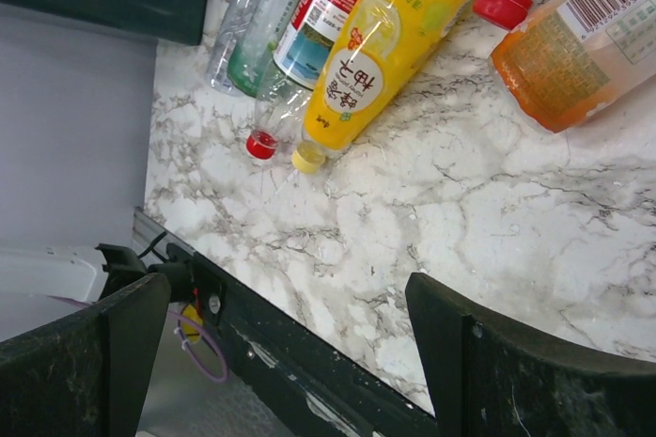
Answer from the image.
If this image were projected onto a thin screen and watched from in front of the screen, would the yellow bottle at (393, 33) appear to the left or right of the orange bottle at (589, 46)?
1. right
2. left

2

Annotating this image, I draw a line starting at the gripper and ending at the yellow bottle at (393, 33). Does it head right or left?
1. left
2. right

2

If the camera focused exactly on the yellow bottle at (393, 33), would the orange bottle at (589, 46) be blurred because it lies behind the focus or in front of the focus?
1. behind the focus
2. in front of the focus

2

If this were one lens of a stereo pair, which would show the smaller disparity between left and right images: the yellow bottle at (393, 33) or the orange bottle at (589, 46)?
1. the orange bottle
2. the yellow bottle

2

